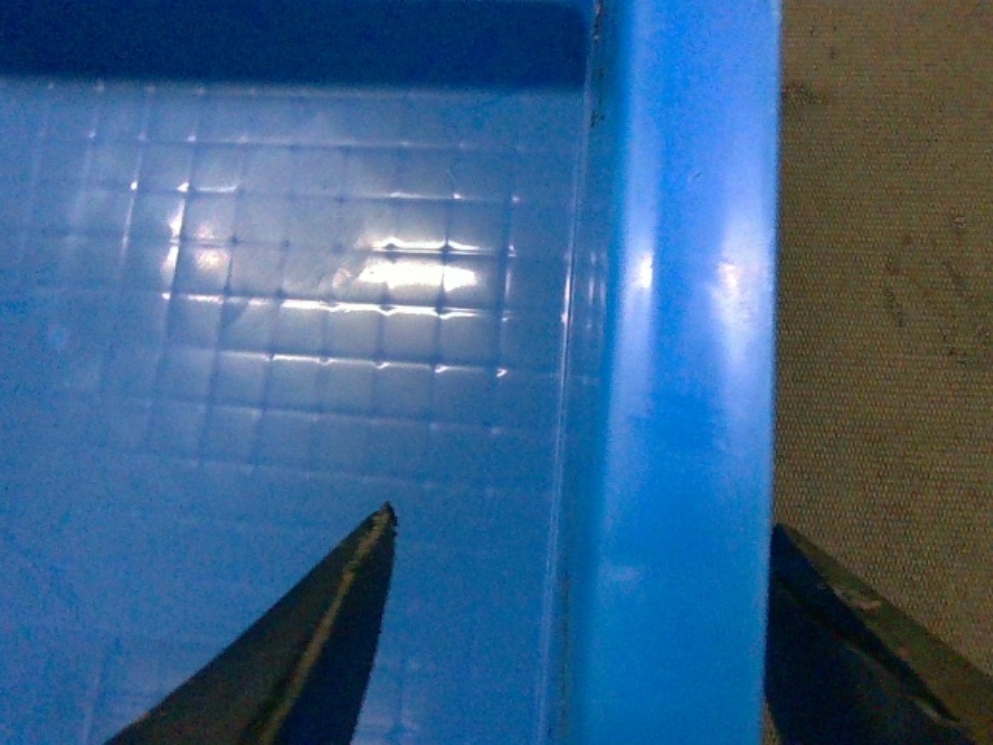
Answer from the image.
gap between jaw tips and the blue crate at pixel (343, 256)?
156 mm
